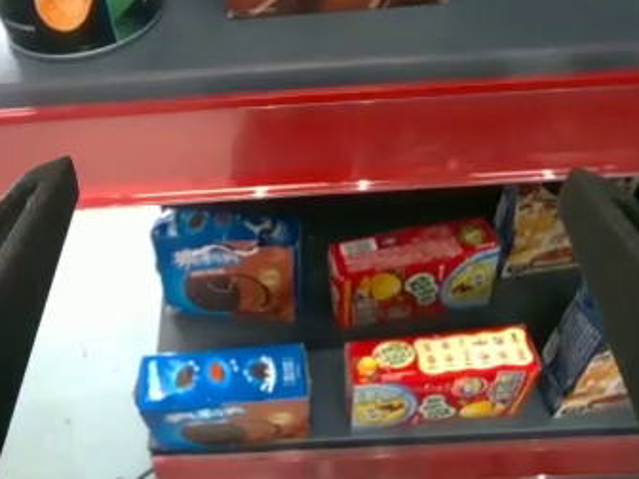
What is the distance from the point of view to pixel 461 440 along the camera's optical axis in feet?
1.785

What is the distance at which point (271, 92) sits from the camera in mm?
226

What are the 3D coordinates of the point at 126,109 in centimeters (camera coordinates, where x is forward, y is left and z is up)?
(22.3, 7.1, 4.8)

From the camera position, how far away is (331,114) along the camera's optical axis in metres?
0.228

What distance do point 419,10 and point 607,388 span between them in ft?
1.332

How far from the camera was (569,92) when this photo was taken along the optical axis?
0.754 ft

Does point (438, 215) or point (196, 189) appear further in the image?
point (438, 215)

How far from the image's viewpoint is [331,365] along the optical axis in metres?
0.579

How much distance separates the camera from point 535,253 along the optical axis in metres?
0.630

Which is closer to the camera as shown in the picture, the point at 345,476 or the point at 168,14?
the point at 168,14

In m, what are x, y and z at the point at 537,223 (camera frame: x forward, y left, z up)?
(0.598, -0.202, 0.016)

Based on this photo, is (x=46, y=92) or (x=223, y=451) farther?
(x=223, y=451)

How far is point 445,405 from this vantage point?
529mm

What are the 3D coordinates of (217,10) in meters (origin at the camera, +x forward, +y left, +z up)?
(0.249, 0.042, 0.094)

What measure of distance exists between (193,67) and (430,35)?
3.55 inches

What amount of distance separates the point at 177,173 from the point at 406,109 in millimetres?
89

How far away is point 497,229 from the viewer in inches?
24.51

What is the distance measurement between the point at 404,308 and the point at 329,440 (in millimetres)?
144

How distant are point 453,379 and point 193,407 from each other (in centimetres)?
20.6

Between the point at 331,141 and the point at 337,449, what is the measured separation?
0.372 metres

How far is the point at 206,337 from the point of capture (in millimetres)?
602
